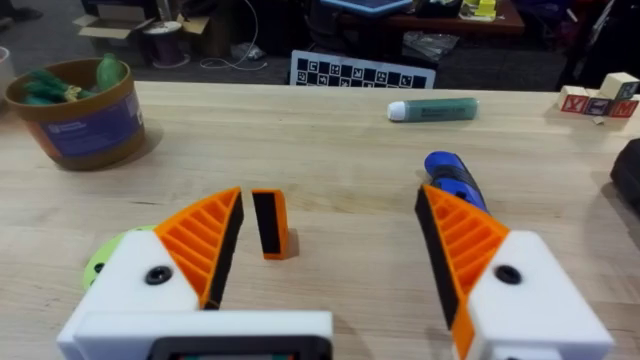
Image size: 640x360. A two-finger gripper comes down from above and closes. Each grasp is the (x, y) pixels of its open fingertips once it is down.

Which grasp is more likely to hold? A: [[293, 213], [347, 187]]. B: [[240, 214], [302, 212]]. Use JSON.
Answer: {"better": "B", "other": "finger_hits_object"}

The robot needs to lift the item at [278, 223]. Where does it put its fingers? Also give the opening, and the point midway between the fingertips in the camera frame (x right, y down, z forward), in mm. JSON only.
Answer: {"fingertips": [[246, 216], [297, 210]], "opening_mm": 45, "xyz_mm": [-46, 34, 322]}

